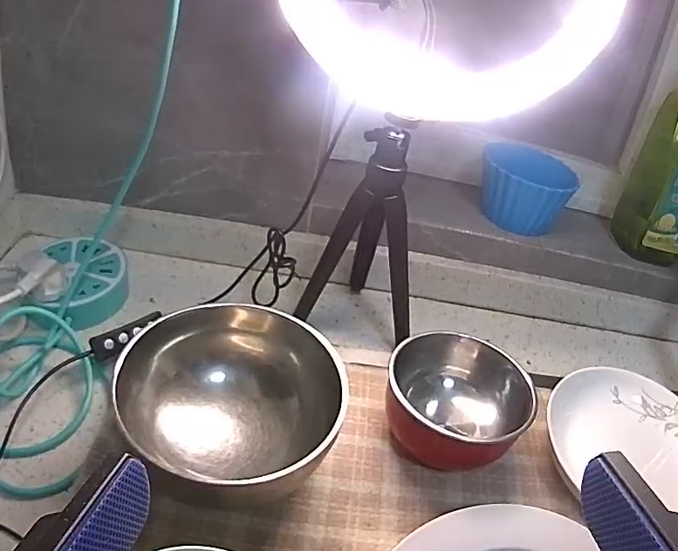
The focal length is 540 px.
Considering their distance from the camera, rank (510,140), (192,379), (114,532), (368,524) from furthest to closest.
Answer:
(510,140)
(192,379)
(368,524)
(114,532)

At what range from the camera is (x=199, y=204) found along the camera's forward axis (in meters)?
0.552

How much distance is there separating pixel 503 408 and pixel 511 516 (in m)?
0.095

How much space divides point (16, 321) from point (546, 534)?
482 millimetres

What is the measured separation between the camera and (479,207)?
0.595m

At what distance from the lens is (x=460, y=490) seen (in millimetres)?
353

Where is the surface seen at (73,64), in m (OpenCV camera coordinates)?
(-0.270, -0.216, 0.466)

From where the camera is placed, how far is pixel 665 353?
57.0 cm

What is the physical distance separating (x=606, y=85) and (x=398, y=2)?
31.6 cm

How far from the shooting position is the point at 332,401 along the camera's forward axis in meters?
0.328

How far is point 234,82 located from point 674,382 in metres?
0.579

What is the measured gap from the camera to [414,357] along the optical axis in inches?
15.65

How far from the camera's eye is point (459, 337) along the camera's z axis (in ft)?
1.346

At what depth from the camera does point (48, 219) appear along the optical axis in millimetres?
557

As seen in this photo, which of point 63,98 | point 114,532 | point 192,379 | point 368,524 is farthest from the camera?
point 63,98

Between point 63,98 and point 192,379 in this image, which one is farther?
point 63,98

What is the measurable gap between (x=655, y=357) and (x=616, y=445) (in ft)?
0.715

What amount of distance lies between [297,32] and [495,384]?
0.296 m

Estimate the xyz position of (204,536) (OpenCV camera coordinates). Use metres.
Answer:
(-0.086, 0.161, 0.298)

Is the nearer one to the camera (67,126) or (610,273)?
(67,126)

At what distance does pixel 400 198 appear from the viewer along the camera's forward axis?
431 mm

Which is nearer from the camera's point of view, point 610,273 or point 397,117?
point 397,117

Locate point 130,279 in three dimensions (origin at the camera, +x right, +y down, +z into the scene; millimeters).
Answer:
(-219, 3, 534)
